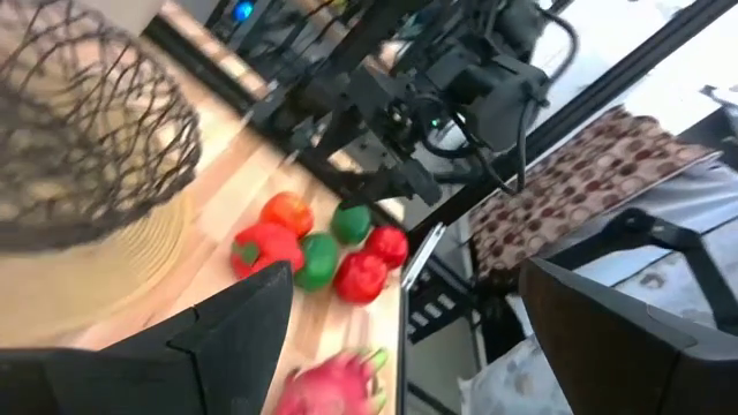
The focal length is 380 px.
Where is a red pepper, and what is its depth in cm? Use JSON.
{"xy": [265, 243], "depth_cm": 44.9}
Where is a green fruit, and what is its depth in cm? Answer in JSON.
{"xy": [314, 277], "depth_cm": 50.9}
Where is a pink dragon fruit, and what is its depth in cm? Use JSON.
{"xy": [326, 391], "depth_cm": 35.1}
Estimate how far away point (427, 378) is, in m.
2.041
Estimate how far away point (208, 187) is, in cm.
52.8
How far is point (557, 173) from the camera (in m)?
3.066
